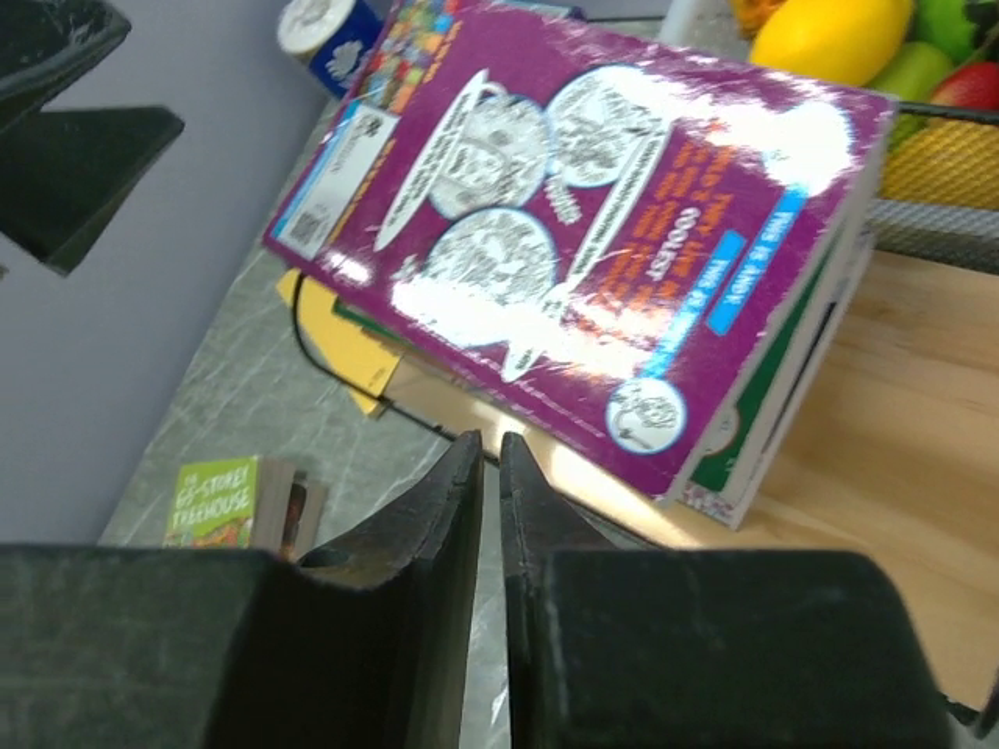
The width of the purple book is 12.9 centimetres.
